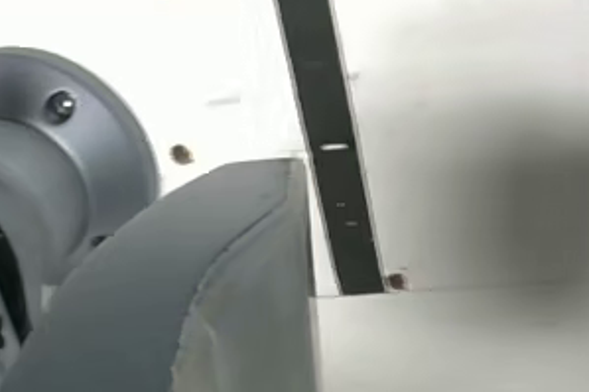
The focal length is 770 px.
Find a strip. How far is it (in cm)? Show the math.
Pixel: (324, 99)
Endpoints: (300, 117), (350, 107)
Span in pixels = sqrt((350 - 300)^2 + (117 - 107)^2) = 51 px
Actual span: about 2.0 cm
Distance = focal length * actual span / span in pixels = 770 * 2.0 / 51 = 30.2 cm
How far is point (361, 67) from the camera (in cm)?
28.4
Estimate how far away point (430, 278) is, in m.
0.32
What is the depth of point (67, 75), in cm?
29.6
